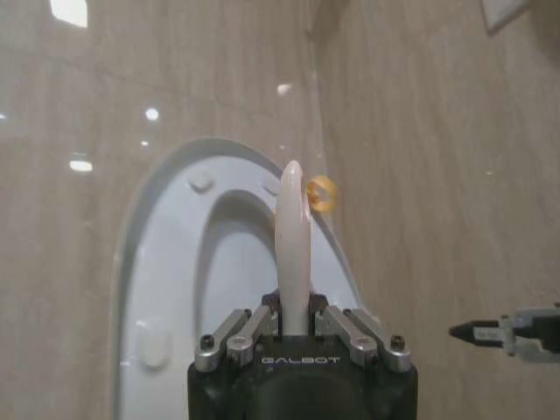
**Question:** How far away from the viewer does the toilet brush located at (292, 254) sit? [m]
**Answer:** ~0.176 m

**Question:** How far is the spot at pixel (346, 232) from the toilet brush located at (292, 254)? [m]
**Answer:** ~0.793 m

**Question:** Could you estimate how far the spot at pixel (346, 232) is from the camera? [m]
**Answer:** ~0.940 m

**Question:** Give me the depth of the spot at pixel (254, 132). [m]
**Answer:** ~0.901 m

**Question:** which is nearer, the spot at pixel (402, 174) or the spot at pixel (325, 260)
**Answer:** the spot at pixel (325, 260)

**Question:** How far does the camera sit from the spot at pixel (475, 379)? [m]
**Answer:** ~0.594 m

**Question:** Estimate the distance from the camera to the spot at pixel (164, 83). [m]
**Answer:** ~0.776 m

